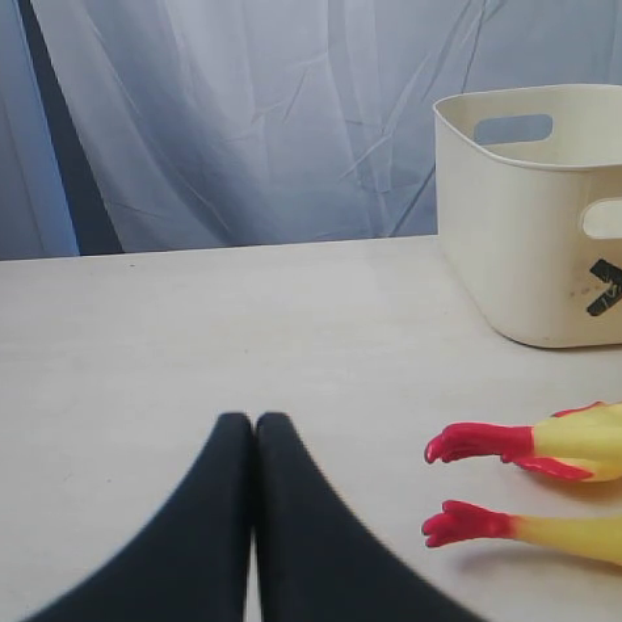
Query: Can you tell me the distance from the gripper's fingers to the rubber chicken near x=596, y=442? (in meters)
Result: 0.309 m.
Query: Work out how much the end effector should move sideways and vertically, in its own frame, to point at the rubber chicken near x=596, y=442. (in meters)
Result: Right: 0.188 m, down: 0.134 m.
